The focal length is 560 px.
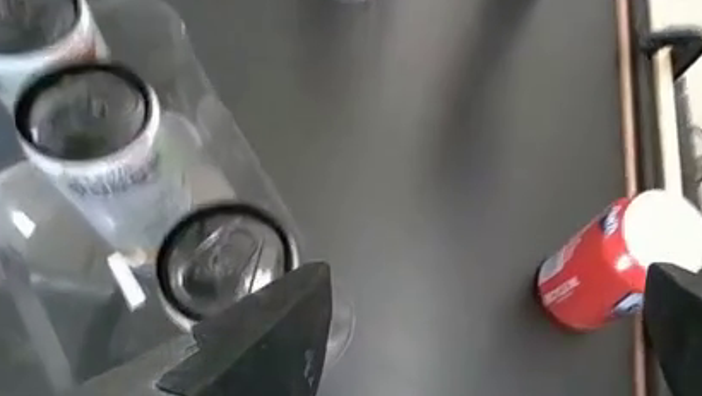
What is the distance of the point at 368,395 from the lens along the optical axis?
372 mm

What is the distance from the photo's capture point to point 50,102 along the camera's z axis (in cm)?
26.1

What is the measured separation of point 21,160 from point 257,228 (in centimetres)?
25.3

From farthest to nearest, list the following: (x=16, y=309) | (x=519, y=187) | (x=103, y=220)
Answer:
1. (x=519, y=187)
2. (x=16, y=309)
3. (x=103, y=220)

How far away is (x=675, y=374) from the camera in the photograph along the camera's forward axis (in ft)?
0.285

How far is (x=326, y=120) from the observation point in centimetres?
45.5

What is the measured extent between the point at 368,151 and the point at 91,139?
0.755 feet

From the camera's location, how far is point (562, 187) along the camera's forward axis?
0.450m

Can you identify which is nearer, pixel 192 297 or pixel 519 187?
pixel 192 297

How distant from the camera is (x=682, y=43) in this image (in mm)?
502

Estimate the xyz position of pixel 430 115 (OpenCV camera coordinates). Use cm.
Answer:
(6.9, -7.0, 46.6)

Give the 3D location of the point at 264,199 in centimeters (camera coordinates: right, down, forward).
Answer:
(-6.2, 0.1, 42.2)

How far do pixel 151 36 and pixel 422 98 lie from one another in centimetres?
21.4

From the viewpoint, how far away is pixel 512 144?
463 mm

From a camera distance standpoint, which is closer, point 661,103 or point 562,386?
point 562,386

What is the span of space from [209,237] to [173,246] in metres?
0.014

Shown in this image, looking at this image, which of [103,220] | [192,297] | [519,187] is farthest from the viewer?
[519,187]

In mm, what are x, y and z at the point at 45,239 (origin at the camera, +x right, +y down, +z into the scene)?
(-199, 27, 397)

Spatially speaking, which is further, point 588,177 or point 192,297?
point 588,177

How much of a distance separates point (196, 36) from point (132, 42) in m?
0.110

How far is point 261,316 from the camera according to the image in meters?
0.082

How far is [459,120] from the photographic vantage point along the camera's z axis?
46.8cm

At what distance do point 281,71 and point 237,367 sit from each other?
0.422m
